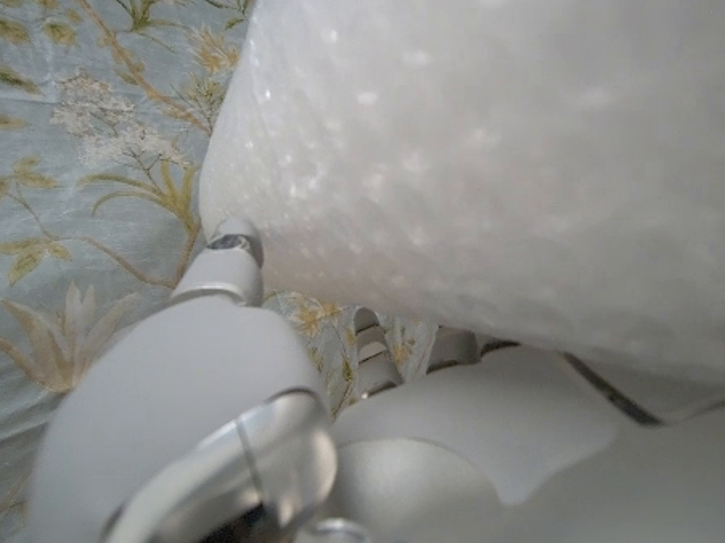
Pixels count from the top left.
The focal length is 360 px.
Find the depth of the surface at (171, 244). (Unit: inches) 18.9 inches
Could you estimate how far the surface at (122, 211) is from the camera? (Unit: inches) 17.9 inches
Give me the range from the camera to the surface at (190, 69). (Unit: inches) 23.5 inches
Depth reading at the surface at (352, 386)? (Unit: inches) 23.7 inches
Give me the range from the camera to the surface at (57, 378). (Unit: inches) 14.7 inches
distance camera the surface at (65, 4)
(Unit: inches) 20.1 inches
Say the depth of the surface at (148, 204). (Unit: inches) 18.8 inches
